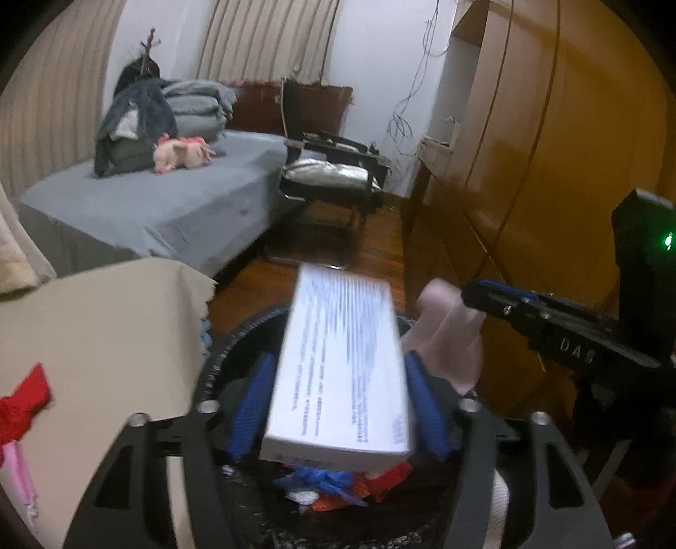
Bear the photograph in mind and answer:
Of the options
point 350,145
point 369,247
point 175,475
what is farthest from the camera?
point 369,247

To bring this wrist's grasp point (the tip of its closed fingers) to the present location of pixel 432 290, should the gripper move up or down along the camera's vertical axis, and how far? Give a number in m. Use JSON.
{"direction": "up", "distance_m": 0.033}

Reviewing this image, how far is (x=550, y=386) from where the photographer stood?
0.254 metres

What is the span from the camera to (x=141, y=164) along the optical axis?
940mm

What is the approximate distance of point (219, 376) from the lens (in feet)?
0.797

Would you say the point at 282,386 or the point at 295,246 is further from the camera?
the point at 295,246

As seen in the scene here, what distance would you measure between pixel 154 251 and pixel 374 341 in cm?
67.5

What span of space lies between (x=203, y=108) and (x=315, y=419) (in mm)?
1506

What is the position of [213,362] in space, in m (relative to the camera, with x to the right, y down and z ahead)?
(-0.136, 0.081, 0.252)

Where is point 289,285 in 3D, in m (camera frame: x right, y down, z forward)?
(-0.228, -0.013, 1.191)

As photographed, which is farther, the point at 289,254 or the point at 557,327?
the point at 289,254

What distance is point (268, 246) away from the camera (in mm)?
1374

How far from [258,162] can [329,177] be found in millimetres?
432

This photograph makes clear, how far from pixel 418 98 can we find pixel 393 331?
2.468m

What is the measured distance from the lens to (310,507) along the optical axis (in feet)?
0.853

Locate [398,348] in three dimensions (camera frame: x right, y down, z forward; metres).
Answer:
(0.026, 0.026, 0.107)

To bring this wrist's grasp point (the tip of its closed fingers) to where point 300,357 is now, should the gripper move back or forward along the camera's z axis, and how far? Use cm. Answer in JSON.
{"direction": "back", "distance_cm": 3.4}

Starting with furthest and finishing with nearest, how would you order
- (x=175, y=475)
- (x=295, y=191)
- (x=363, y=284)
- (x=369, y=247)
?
1. (x=369, y=247)
2. (x=295, y=191)
3. (x=175, y=475)
4. (x=363, y=284)

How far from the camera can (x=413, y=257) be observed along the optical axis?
4.539 ft

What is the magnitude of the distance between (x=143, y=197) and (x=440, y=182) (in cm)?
130.4

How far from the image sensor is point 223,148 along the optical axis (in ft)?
3.947

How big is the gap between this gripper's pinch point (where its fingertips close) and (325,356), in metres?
0.033

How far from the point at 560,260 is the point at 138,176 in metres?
1.459

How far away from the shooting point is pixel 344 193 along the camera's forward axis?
109.5 cm

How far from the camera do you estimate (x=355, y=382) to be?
9.4cm

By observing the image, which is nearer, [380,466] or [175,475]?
[380,466]

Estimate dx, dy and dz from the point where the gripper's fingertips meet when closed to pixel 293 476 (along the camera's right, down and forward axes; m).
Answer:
(-0.054, 0.191, 0.116)
